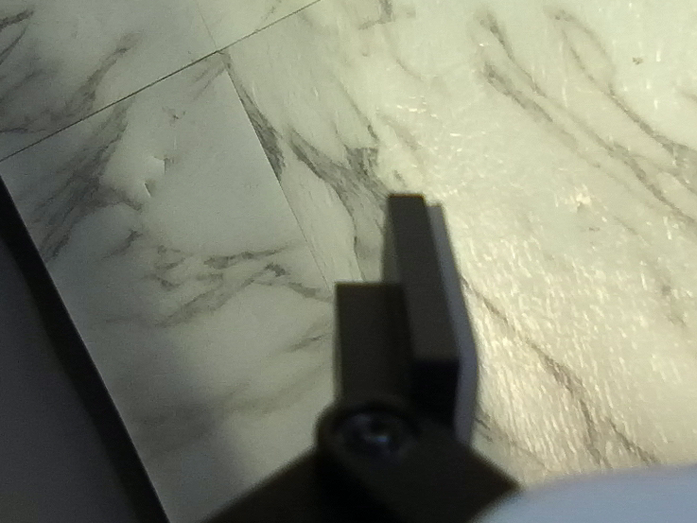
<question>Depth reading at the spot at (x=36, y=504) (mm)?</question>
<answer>551 mm or so.</answer>
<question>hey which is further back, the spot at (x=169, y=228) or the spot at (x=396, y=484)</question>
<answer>The spot at (x=169, y=228) is more distant.</answer>
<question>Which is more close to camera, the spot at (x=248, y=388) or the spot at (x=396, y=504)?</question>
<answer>I'd say the spot at (x=396, y=504).</answer>
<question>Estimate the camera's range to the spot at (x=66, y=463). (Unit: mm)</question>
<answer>About 589 mm.</answer>
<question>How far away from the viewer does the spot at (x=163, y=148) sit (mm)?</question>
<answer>About 581 mm from the camera.</answer>
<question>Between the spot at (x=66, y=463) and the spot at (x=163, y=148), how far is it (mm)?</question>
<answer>It comes to 188 mm.</answer>
